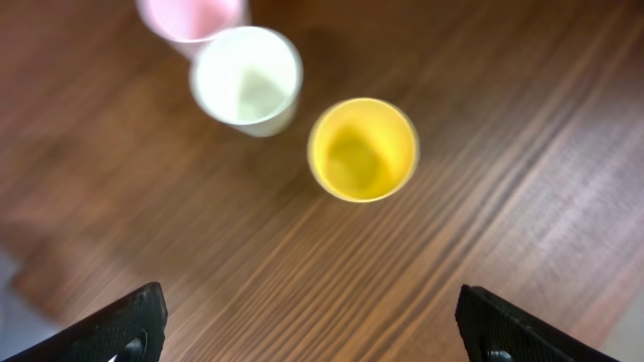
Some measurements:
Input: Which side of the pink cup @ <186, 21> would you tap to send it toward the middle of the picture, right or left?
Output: left
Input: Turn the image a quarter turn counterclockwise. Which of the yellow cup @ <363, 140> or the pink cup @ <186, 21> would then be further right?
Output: the yellow cup
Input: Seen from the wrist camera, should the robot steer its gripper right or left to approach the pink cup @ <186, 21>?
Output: left
